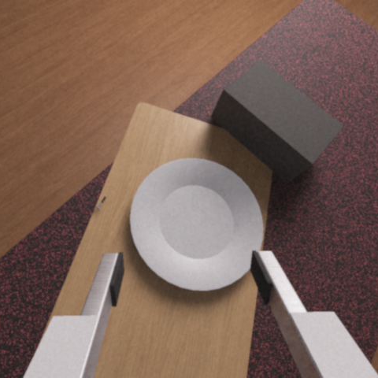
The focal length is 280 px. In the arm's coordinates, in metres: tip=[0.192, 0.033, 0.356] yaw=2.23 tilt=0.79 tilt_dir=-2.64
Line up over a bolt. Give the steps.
Bolt: pixel (101, 202)
Where the gripper would land if it went straight down: (149, 287)
Offset right in the picture ≈ -0.083 m
Offset up in the picture ≈ 0.134 m
Picture right, in the arm's axes = (cos(yaw), sin(yaw)) = (cos(2.23), sin(2.23)) = (-0.612, 0.790)
Picture up, in the arm's axes = (-sin(yaw), cos(yaw)) = (-0.790, -0.612)
Move = offset right * picture right + offset up * picture up = -0.083 * (-0.612, 0.790) + 0.134 * (-0.790, -0.612) = (-0.055, -0.148) m
Target = tip + move = (0.192, 0.033) + (-0.055, -0.148) = (0.137, -0.115) m
Distance to move = sqrt((-0.055)^2 + (-0.148)^2) = 0.158 m
Lined up before moving (within 0.02 m)? 0.158 >= 0.02, so no
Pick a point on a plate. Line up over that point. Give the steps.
Plate: pixel (196, 224)
Where the gripper would land if it went straight down: (149, 287)
Offset right in the picture ≈ 0.079 m
Offset up in the picture ≈ 0.102 m
Picture right, in the arm's axes = (cos(yaw), sin(yaw)) = (cos(2.23), sin(2.23)) = (-0.612, 0.790)
Picture up, in the arm's axes = (-sin(yaw), cos(yaw)) = (-0.790, -0.612)
Move = offset right * picture right + offset up * picture up = 0.079 * (-0.612, 0.790) + 0.102 * (-0.790, -0.612) = (-0.129, 0.000) m
Target = tip + move = (0.192, 0.033) + (-0.129, 0.000) = (0.063, 0.033) m
Distance to move = sqrt((-0.129)^2 + 0.000^2) = 0.129 m
Lined up before moving (within 0.02 m)? 0.129 >= 0.02, so no
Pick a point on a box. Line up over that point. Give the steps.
Box: pixel (275, 121)
Where the gripper would land if it went straight down: (149, 287)
Offset right in the picture ≈ 0.213 m
Offset up in the picture ≈ 0.273 m
Picture right, in the arm's axes = (cos(yaw), sin(yaw)) = (cos(2.23), sin(2.23)) = (-0.612, 0.790)
Picture up, in the arm's axes = (-sin(yaw), cos(yaw)) = (-0.790, -0.612)
Move = offset right * picture right + offset up * picture up = 0.213 * (-0.612, 0.790) + 0.273 * (-0.790, -0.612) = (-0.346, 0.001) m
Target = tip + move = (0.192, 0.033) + (-0.346, 0.001) = (-0.154, 0.034) m
Distance to move = sqrt((-0.346)^2 + 0.001^2) = 0.346 m
Lined up before moving (within 0.02 m)? 0.346 >= 0.02, so no
